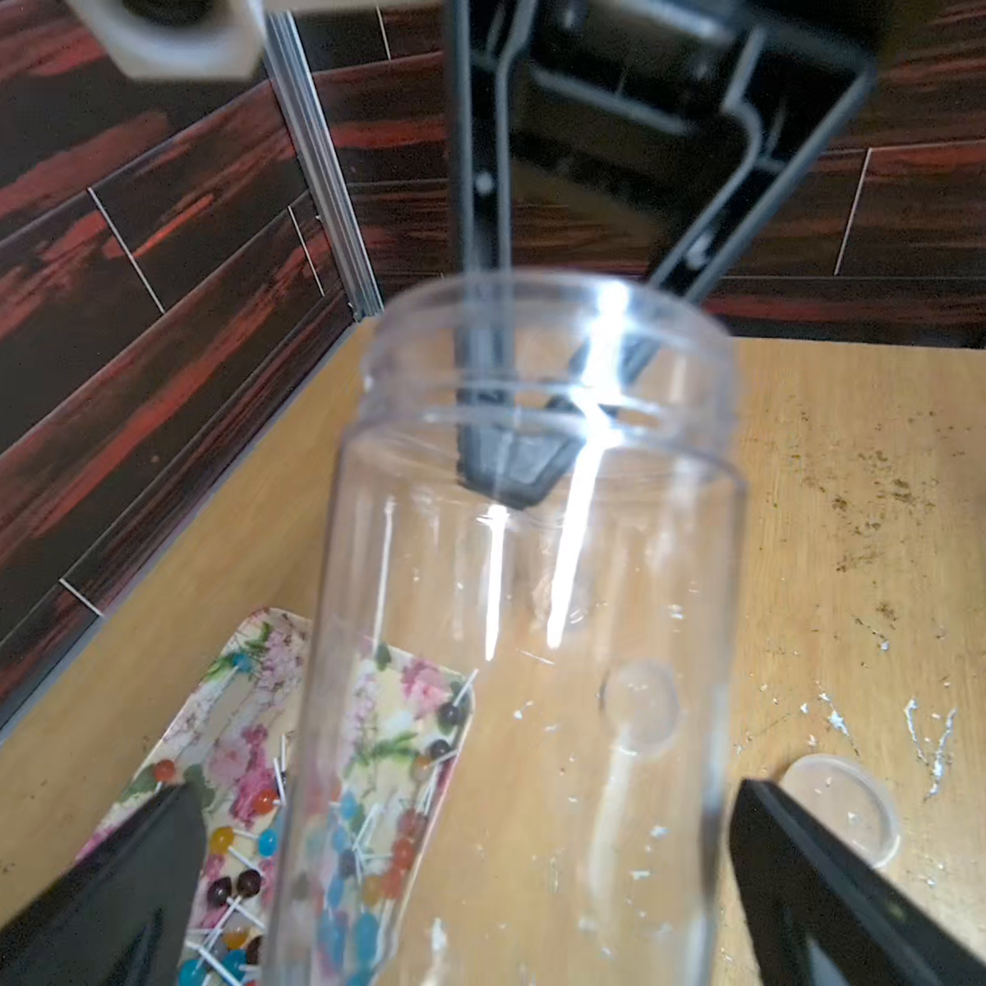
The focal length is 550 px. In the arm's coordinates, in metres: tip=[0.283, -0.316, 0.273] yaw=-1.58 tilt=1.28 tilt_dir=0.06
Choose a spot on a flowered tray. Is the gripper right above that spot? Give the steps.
Flowered tray: pixel (220, 751)
Where the gripper would land: (457, 812)
Gap right in the picture ≈ -0.227 m
Gap up in the picture ≈ 0.132 m
Picture right, in the arm's axes = (cos(yaw), sin(yaw)) = (cos(-1.58), sin(-1.58)) = (-0.009, -1.000)
Picture up, in the arm's axes = (-sin(yaw), cos(yaw)) = (1.000, -0.009)
Move = gap right × picture right + gap up × picture up = -0.227 × (-0.009, -1.000) + 0.132 × (1.000, -0.009) = (0.134, 0.226) m
Target = tip + move = (0.283, -0.316) + (0.134, 0.226) = (0.417, -0.090) m
Distance to move = √(0.134² + 0.226²) = 0.263 m
Lined up (within 0.02 m)? 0.263 ≥ 0.02, so no
